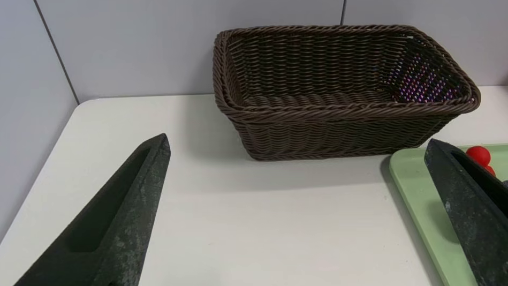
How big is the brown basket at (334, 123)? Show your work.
Real size: about 29.3 cm
Edge pixels: (214, 95), (475, 85)
Apparent size = sqrt((475 - 214)^2 + (95 - 85)^2) = 261 px
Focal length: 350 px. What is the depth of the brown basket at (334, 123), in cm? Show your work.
Depth = focal length * real size / apparent size = 350 * 29.3 / 261 = 39.3 cm
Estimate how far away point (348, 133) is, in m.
0.398
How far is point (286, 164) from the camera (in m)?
0.434
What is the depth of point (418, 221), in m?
0.357
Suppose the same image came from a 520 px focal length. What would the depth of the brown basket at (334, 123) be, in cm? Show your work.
Depth = focal length * real size / apparent size = 520 * 29.3 / 261 = 58.4 cm
